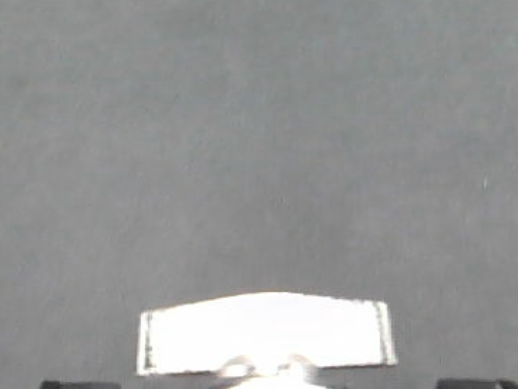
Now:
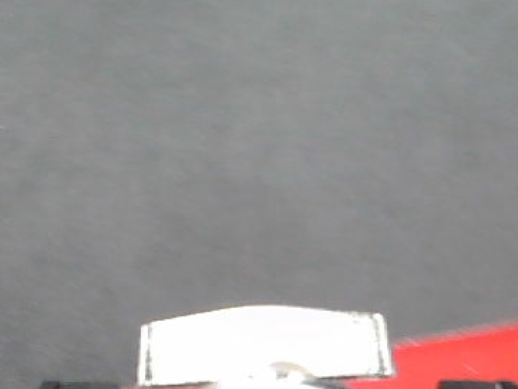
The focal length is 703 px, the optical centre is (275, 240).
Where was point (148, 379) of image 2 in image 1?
moved
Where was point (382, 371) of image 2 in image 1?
moved
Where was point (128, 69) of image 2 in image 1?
[314, 222]
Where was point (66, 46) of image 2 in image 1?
[241, 180]
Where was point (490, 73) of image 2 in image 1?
out of view
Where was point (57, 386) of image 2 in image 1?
on the gripper
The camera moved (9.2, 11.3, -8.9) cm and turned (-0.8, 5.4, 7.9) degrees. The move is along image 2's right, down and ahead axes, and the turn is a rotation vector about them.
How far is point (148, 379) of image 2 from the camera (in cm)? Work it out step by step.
Same point in image 1: it moved, so can't triangulate
Depth ≈ 13.7 cm
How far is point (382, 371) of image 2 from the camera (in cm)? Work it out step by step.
Same point in image 1: it moved, so can't triangulate
Depth ≈ 13.1 cm
